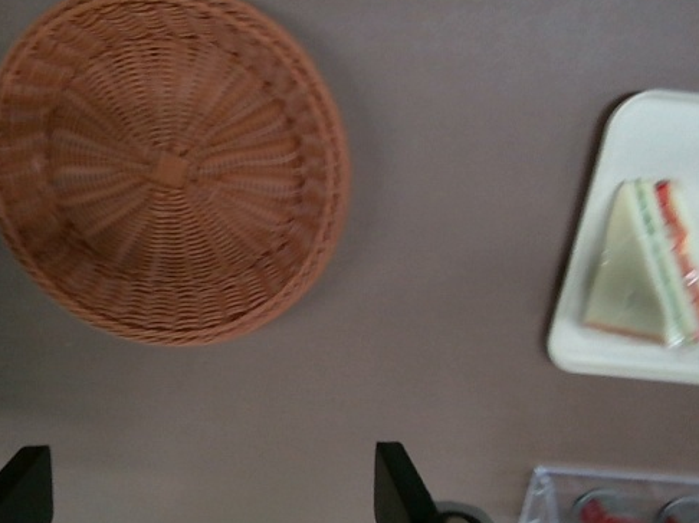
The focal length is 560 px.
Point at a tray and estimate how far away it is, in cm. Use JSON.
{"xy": [695, 145], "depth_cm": 47.4}
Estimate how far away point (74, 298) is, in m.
0.481
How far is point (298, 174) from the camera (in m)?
0.472
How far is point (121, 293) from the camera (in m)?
0.501
